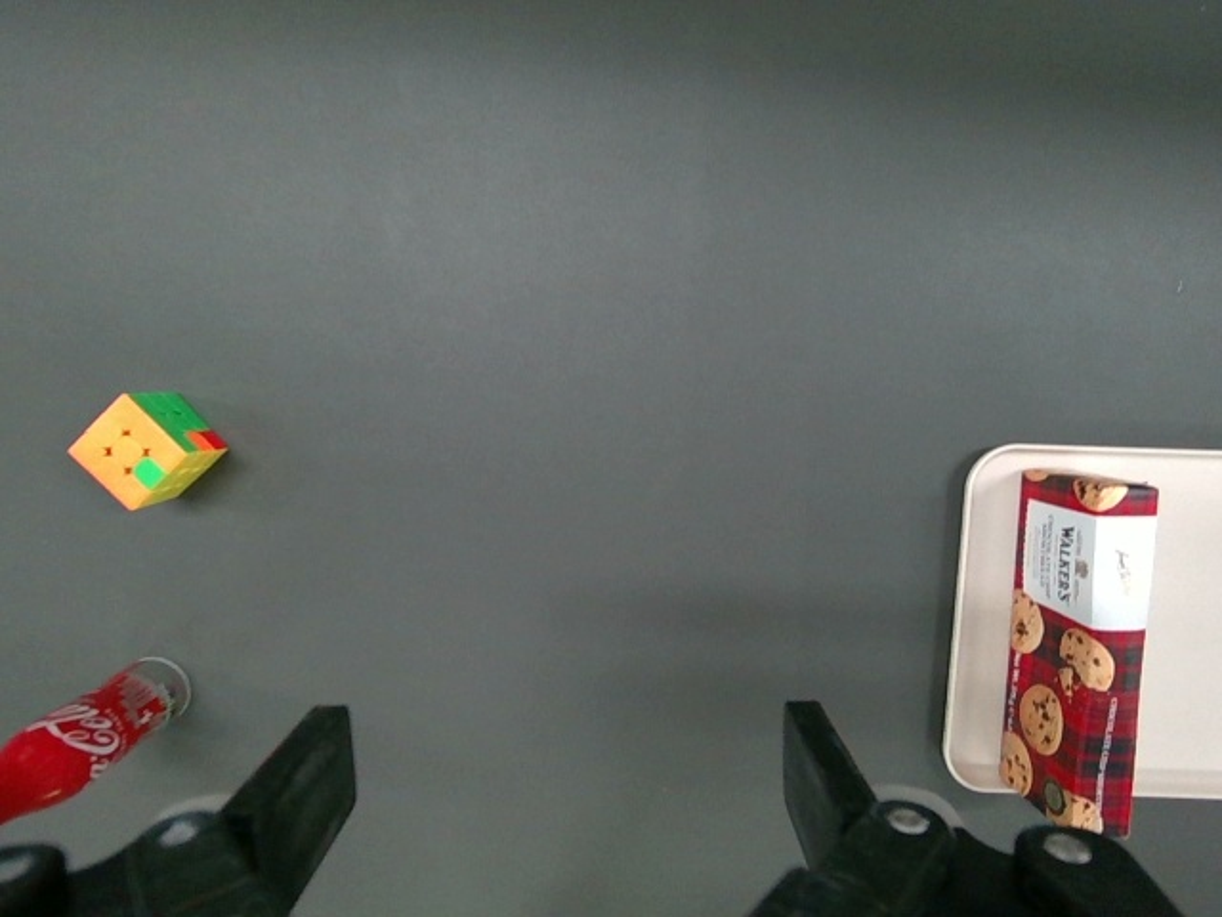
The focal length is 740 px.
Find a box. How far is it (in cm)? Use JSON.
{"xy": [1074, 652], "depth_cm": 49.1}
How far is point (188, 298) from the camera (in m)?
0.53
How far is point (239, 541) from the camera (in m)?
0.55
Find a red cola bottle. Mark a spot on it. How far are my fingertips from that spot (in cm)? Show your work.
Where the fingertips would meet: pixel (561, 705), depth ≈ 16.3 cm
Red cola bottle: pixel (77, 734), depth ≈ 46.3 cm
Ahead = object depth − fingertip depth = 46.3 − 16.3 = 30.0 cm
Right of the fingertips ≈ -32.7 cm
Down from the fingertips ≈ 11.5 cm
Distance = √(ahead² + right² + down²) = √(30.0² + (-32.7)² + 11.5²) = 45.8 cm
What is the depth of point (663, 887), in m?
0.58
